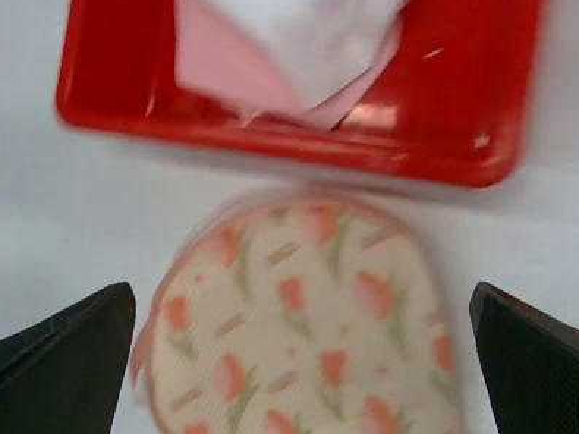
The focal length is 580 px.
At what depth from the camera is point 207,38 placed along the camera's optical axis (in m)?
0.412

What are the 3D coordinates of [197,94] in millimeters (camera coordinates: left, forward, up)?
(67, 423, 89)

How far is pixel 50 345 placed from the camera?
10.4 centimetres

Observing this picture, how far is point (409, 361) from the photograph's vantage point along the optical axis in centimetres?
32.2

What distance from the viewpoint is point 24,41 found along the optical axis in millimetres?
507

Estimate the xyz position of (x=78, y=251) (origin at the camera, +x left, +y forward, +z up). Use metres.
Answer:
(0.171, 0.472, -0.028)

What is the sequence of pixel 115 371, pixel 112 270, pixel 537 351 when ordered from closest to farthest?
pixel 537 351, pixel 115 371, pixel 112 270

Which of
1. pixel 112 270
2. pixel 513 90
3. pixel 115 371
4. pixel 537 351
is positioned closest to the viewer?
pixel 537 351

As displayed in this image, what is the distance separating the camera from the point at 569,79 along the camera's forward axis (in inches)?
12.75

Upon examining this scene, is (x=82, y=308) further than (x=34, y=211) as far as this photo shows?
No

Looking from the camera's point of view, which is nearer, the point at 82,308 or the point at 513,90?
the point at 82,308

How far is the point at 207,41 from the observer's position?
0.412 meters

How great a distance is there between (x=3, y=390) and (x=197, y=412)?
0.295 meters

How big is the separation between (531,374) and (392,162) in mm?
190

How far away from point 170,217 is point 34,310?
15.8cm

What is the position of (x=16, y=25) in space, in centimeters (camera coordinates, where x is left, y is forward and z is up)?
(24.1, 51.1, 16.9)

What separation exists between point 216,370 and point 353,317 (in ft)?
0.315

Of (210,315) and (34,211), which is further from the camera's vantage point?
(34,211)

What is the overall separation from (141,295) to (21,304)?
0.423ft

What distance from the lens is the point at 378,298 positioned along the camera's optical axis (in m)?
0.326

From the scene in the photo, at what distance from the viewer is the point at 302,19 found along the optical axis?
349mm

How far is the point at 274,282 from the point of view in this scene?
34.9 centimetres

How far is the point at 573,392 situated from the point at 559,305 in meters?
0.254
